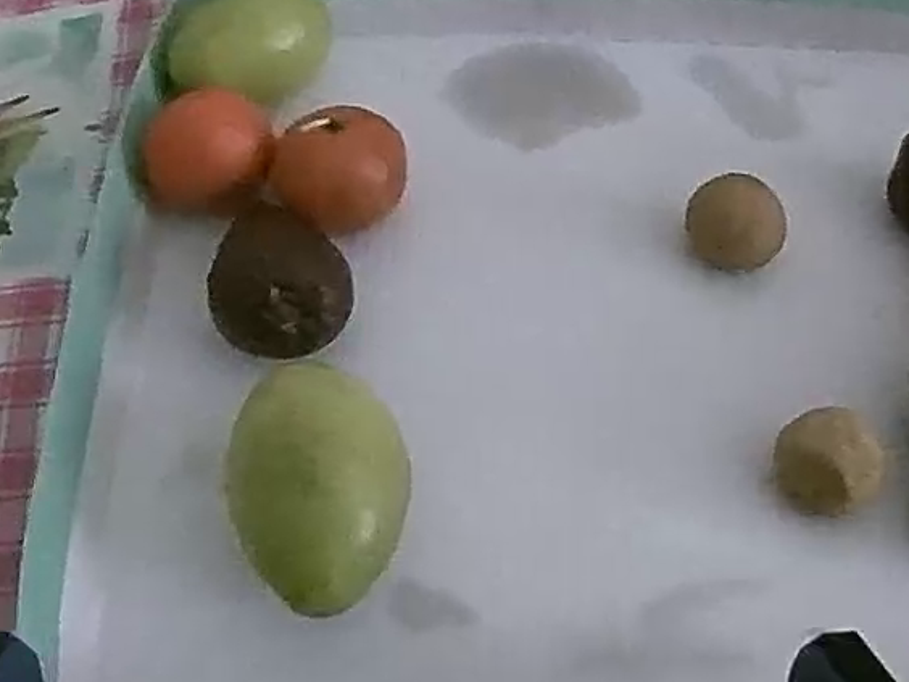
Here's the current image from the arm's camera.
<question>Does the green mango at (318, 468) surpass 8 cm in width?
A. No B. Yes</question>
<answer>A</answer>
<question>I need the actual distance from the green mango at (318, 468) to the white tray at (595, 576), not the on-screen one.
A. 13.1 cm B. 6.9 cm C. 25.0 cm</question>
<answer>B</answer>
